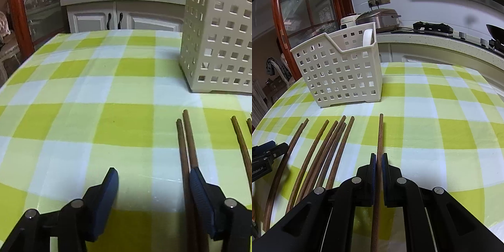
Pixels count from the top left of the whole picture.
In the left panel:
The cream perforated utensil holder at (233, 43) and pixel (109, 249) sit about 0.223 meters from each other.
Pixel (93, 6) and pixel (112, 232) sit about 0.895 meters from each other.
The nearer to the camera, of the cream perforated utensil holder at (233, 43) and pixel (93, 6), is the cream perforated utensil holder at (233, 43).
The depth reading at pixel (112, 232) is 0.105 meters.
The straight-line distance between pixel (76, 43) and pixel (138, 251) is 0.394 meters.
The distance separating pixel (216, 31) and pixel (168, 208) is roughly 0.170 meters.
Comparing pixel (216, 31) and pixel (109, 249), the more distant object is pixel (216, 31).
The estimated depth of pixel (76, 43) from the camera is 0.344 meters.
